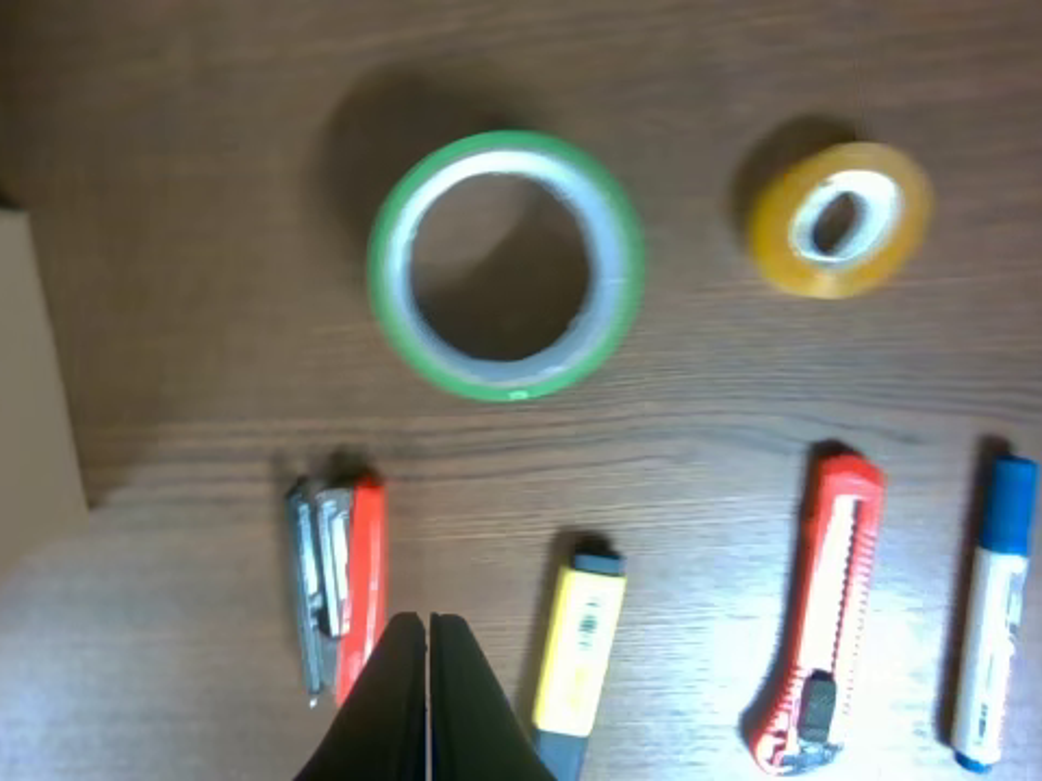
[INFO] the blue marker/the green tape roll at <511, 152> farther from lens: blue marker
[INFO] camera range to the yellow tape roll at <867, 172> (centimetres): 25.3
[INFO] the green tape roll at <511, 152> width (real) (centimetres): 9.1
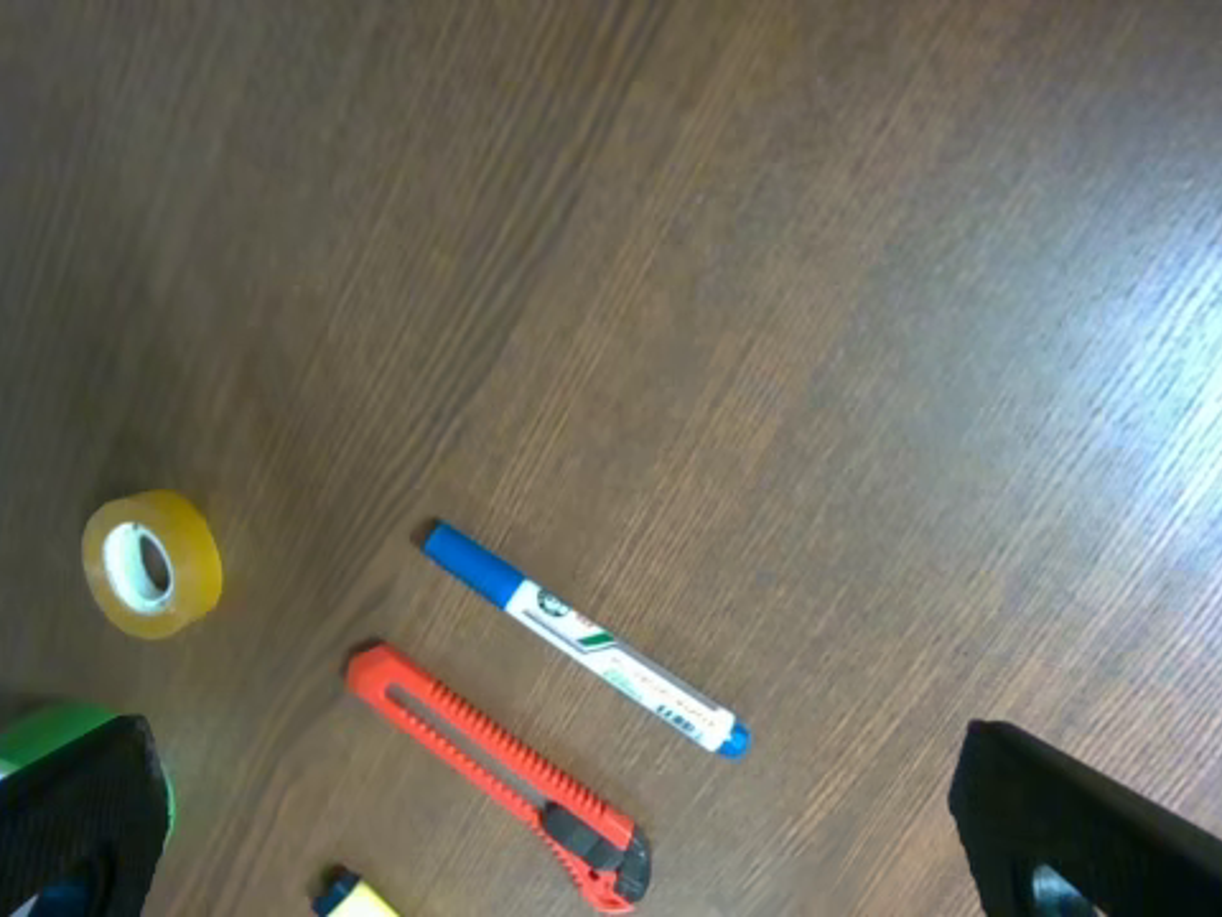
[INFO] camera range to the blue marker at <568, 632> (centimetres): 30.3
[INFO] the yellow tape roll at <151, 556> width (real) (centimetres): 5.4
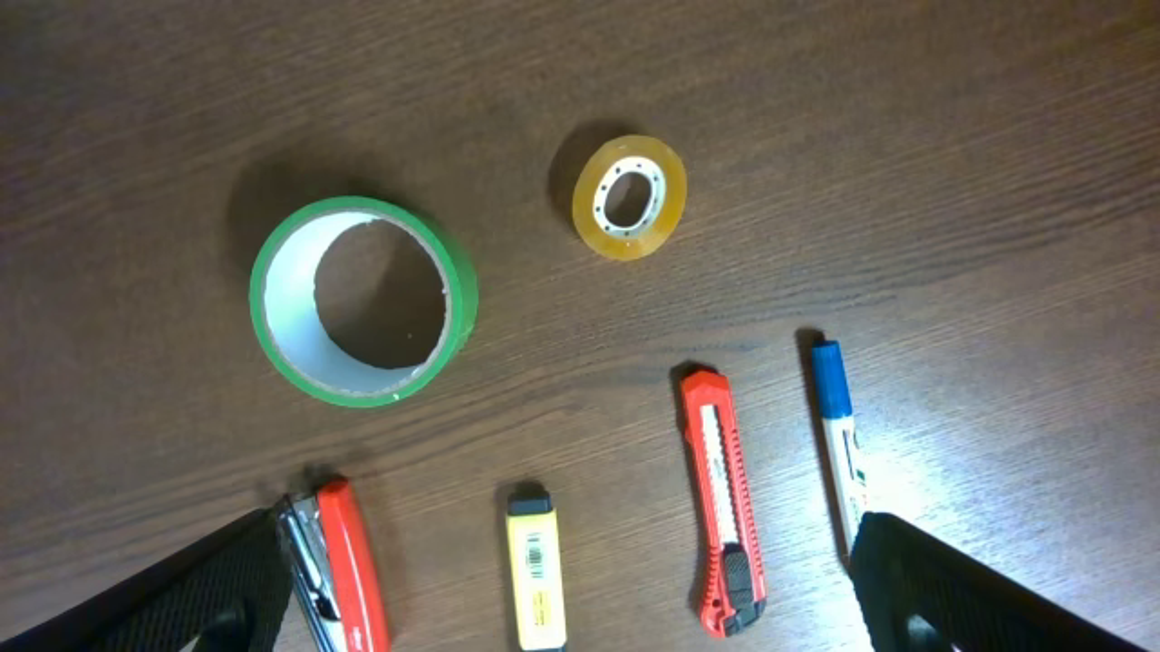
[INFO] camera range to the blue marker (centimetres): 29.3
